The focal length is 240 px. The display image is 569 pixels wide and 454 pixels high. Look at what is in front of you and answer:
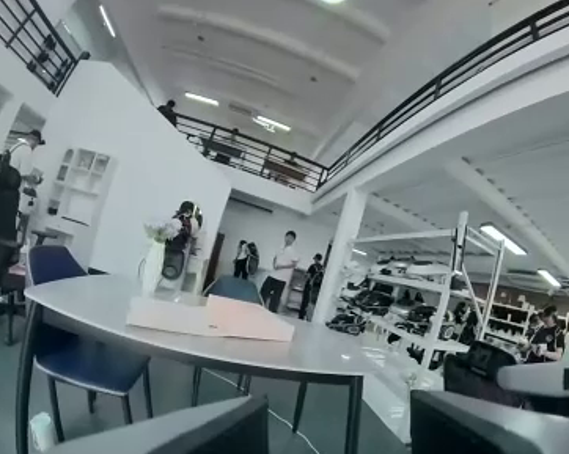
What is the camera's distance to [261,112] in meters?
8.350

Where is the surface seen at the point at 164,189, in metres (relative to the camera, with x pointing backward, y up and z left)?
(-3.991, 0.672, 2.002)

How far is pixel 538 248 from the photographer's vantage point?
2.545m

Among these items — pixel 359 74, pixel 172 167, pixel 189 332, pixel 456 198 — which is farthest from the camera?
pixel 359 74

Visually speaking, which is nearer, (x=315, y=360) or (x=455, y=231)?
(x=315, y=360)

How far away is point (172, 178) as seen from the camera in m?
4.038

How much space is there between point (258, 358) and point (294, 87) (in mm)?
7733

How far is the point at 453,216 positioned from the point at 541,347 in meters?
2.536

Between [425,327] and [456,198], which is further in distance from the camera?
[456,198]

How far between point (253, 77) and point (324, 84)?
216.2cm

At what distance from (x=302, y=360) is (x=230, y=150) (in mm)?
5994

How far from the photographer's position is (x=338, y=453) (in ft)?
3.086

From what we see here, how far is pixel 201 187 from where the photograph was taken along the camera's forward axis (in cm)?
413.5

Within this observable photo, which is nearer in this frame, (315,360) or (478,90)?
(315,360)

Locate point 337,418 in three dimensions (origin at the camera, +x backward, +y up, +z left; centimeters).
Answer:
(-131.3, -135.9, -32.7)

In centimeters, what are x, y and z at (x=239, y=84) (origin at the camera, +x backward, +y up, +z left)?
(-745.8, 455.5, 152.1)

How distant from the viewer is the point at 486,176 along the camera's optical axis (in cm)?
217.7

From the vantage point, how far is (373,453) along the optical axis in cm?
93.8

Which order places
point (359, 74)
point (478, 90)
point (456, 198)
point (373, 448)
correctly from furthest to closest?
point (359, 74)
point (456, 198)
point (478, 90)
point (373, 448)

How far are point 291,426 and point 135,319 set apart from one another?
1.217 m

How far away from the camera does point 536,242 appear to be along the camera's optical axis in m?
2.396

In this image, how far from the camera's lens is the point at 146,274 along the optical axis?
0.980 metres

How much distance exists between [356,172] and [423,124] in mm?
1520
